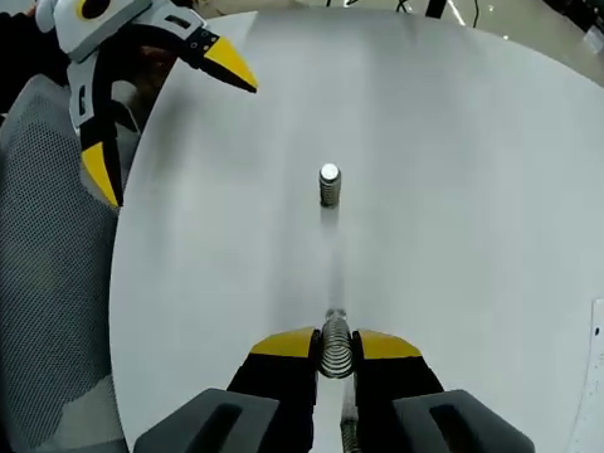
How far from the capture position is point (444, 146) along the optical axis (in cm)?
23.4

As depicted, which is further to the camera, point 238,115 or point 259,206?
point 238,115

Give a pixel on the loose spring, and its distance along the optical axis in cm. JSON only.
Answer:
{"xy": [336, 351], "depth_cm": 10.3}

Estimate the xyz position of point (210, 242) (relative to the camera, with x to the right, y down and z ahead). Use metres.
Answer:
(-0.083, 0.015, 0.232)

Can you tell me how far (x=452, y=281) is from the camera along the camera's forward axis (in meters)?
0.20

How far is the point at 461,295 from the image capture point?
0.20 m

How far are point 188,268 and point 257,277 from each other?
0.222ft

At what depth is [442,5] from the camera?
13.47 inches

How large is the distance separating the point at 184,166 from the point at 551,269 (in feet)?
1.34

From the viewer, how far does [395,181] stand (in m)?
0.23

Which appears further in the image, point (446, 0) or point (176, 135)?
point (446, 0)

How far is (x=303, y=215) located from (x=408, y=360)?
0.541 ft

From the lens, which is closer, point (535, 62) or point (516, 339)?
point (516, 339)

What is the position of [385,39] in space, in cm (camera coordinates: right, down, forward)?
(10.6, -25.2, 28.1)

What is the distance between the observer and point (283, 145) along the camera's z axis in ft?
0.82

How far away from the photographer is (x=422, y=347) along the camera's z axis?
19.1 cm

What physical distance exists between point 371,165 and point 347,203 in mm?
44

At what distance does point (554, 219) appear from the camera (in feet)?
0.66
